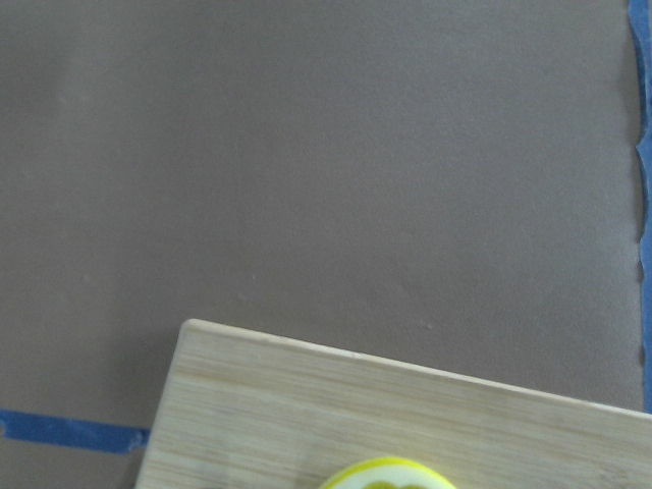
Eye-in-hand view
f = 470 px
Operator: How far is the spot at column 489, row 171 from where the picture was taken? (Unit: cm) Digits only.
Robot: 20.5
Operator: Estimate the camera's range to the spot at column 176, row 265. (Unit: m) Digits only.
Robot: 0.198
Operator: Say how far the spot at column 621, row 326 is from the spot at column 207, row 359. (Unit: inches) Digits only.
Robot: 6.3
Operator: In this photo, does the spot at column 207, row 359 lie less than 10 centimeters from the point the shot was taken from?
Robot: no
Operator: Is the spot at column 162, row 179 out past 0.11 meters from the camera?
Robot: yes
